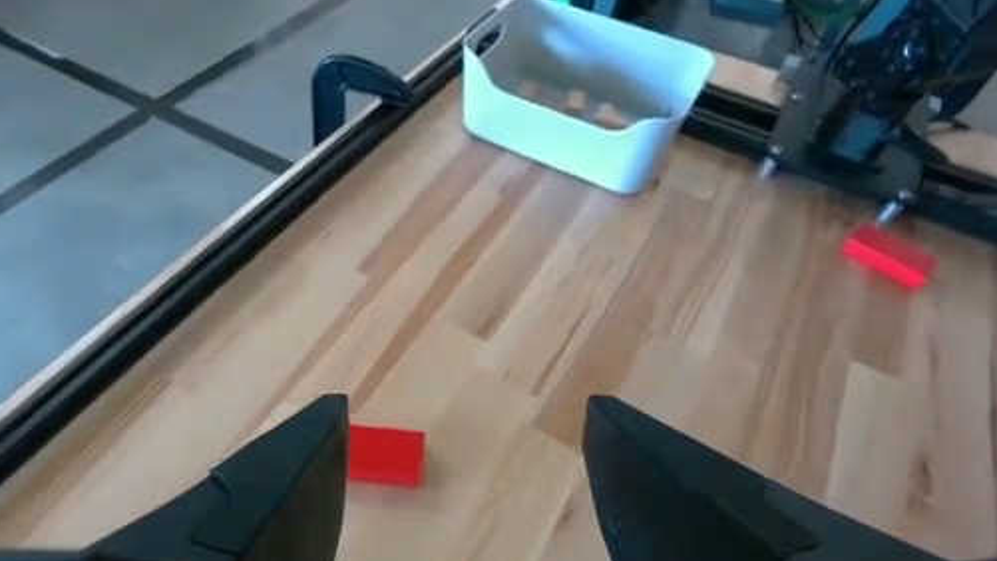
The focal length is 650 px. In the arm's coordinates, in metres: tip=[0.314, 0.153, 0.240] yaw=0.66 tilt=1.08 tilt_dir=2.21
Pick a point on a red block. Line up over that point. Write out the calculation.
Red block: at (385, 448)
Going straight down, the gripper lands: below the image
Gap right in the image ≈ -0.021 m
Gap up in the image ≈ 0.135 m
Image right, in the arm's axes = (cos(yaw), sin(yaw)) = (cos(0.66), sin(0.66)) = (0.790, 0.613)
Image up, in the arm's axes = (-sin(yaw), cos(yaw)) = (-0.613, 0.790)
Move = gap right × image right + gap up × image up = -0.021 × (0.790, 0.613) + 0.135 × (-0.613, 0.790) = (-0.099, 0.094) m
New position = tip + move = (0.314, 0.153) + (-0.099, 0.094) = (0.215, 0.247) m
Distance to move = √((-0.099)² + 0.094²) = 0.137 m
Already lined up (within 0.02 m)? 0.137 ≥ 0.02, so no
